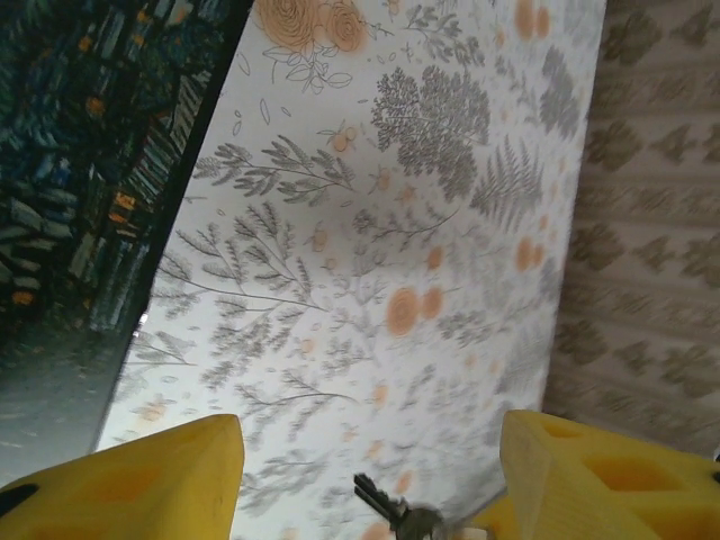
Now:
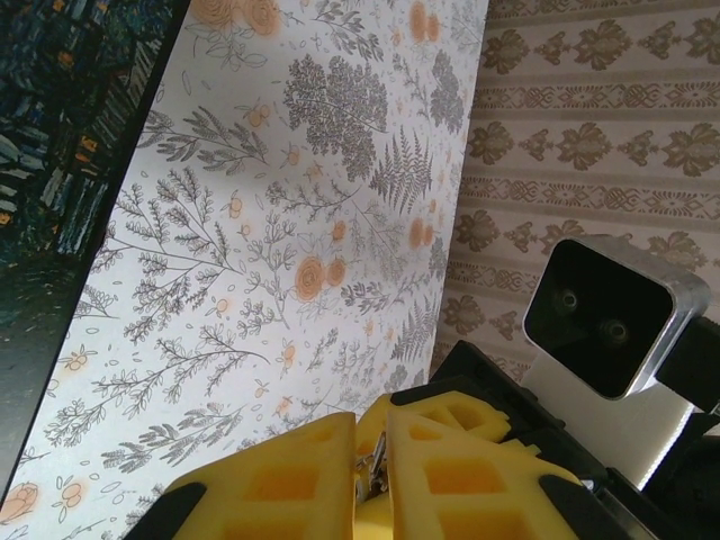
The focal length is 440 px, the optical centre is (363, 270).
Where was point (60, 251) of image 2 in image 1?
[94, 328]
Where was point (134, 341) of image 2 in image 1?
[213, 388]
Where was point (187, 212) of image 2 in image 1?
[267, 248]
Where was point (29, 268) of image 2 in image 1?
[58, 350]
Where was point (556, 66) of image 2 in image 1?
[700, 49]
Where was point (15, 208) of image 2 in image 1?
[39, 285]
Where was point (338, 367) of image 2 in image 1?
[435, 405]
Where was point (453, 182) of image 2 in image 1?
[568, 194]
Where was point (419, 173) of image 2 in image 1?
[527, 187]
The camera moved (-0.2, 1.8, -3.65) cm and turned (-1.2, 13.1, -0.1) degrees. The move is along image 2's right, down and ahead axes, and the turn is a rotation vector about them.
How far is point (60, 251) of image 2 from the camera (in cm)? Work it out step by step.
Match in image 1: (94, 328)
Lens distortion: small
With the camera's turn undone = (94, 328) rotated by (1.2, -13.1, 0.1) degrees = (-69, 328)
Parallax in x = -69 - 60 = -129 px
Pixels from centre = -69 - 363 = -432 px
Depth = (focal length * move right - pixels from centre * move ahead) / parallax = (440 * (-0.2) - (-432) * (-3.65)) / (-129) = (-88 - 1576.8) / (-129) = -1664.8 / (-129) = 12.9 cm
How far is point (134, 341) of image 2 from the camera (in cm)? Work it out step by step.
Match in image 1: (213, 388)
Lens distortion: small
With the camera's turn undone = (213, 388) rotated by (1.2, -13.1, 0.1) degrees = (90, 391)
Parallax in y = 391 - 341 = 50 px
Pixels from centre = 391 - 270 = 121 px
Depth = (focal length * move down - pixels from centre * move ahead) / parallax = (440 * 1.8 - 121 * (-3.65)) / 50 = (792 - (-441.65)) / 50 = 1233.65 / 50 = 24.7 cm
